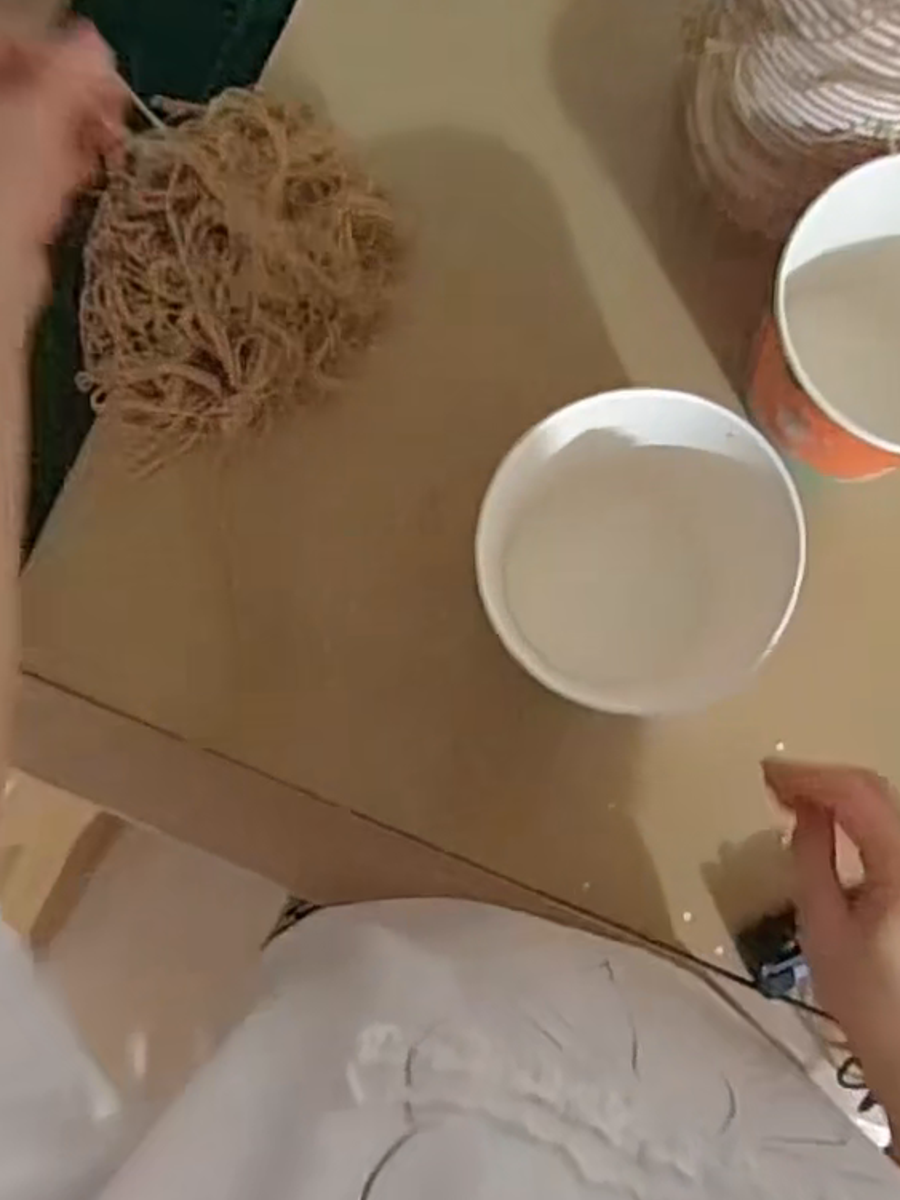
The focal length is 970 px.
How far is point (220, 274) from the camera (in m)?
0.55
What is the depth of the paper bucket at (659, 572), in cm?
55.7
